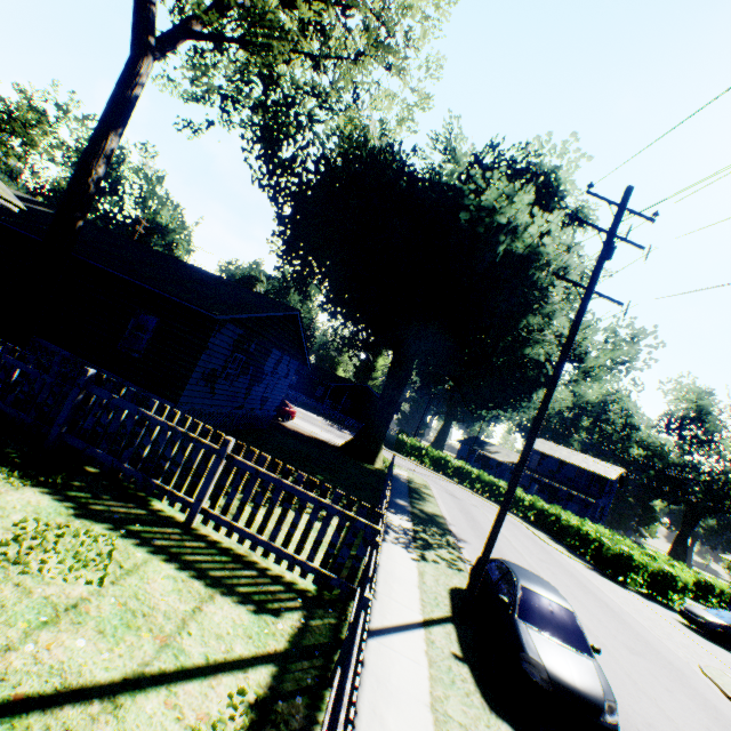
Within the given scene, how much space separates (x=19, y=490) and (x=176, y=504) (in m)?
2.57

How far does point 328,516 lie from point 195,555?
2.50 m

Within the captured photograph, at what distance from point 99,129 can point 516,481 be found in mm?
15530

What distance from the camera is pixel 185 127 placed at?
1677 centimetres

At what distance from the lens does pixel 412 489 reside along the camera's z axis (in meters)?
23.4

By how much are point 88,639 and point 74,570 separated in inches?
49.8

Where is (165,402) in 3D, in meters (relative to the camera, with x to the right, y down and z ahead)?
(-6.96, 1.29, 12.70)

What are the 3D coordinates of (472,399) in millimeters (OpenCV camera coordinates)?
(8729, 2754, 29875)

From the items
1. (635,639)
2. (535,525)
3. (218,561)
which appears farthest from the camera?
(535,525)

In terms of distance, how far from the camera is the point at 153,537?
21.9 ft

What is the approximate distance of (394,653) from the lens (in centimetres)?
628

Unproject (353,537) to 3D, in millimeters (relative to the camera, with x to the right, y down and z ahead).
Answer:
(-241, 3459, 7355)

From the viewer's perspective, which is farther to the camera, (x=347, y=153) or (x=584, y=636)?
(x=347, y=153)

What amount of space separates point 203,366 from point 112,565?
859cm

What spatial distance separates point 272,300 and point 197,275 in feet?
11.4

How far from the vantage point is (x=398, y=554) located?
11.0m

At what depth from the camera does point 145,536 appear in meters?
6.61

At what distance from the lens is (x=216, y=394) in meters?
15.0

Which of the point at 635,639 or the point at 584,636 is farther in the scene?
the point at 635,639

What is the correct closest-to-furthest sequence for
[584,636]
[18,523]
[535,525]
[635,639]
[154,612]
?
1. [154,612]
2. [18,523]
3. [584,636]
4. [635,639]
5. [535,525]

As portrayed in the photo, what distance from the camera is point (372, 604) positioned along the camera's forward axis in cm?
754

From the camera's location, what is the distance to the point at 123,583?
17.4 ft

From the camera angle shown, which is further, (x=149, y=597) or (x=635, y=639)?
(x=635, y=639)
